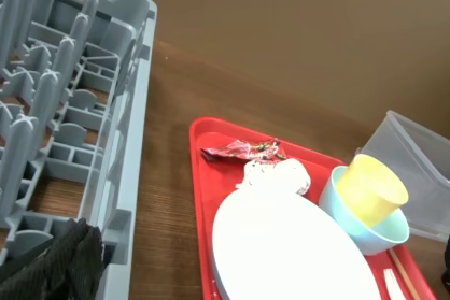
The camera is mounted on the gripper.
Prompt: Am I, at my fingertips, closer than 200mm to the yellow cup? Yes or no?
Response: no

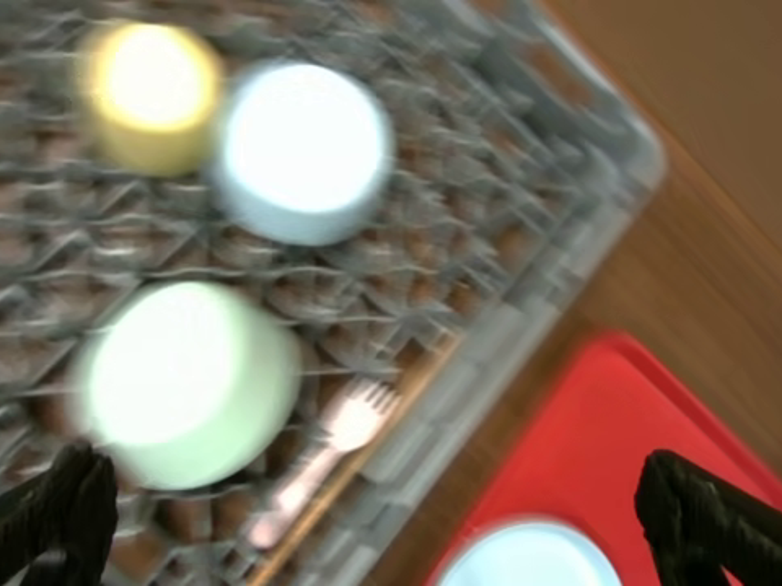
Prompt: Am I, at my fingertips, closer than 100mm to the fork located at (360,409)? Yes or no?
Response: no

